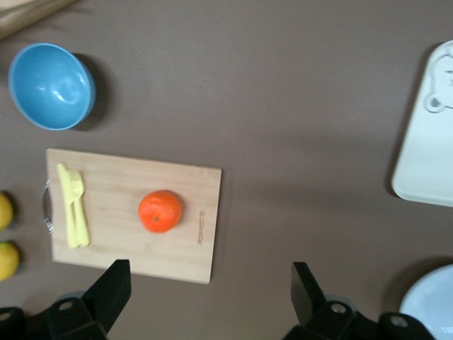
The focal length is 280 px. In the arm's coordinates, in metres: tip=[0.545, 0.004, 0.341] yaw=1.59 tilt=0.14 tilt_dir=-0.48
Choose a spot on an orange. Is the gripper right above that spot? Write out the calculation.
Orange: at (159, 208)
Going straight down, the gripper lands at: (235, 167)
Gap right in the picture ≈ -0.128 m
Gap up in the picture ≈ -0.059 m
Picture right, in the arm's axes = (cos(yaw), sin(yaw)) = (cos(1.59), sin(1.59)) = (-0.019, 1.000)
Picture up, in the arm's axes = (-sin(yaw), cos(yaw)) = (-1.000, -0.019)
Move = gap right × picture right + gap up × picture up = -0.128 × (-0.019, 1.000) + (-0.059) × (-1.000, -0.019) = (0.061, -0.127) m
New position = tip + move = (0.545, 0.004) + (0.061, -0.127) = (0.606, -0.123) m
Length of the move = √(0.061² + (-0.127)²) = 0.141 m
Lined up (within 0.02 m)? 0.141 ≥ 0.02, so no
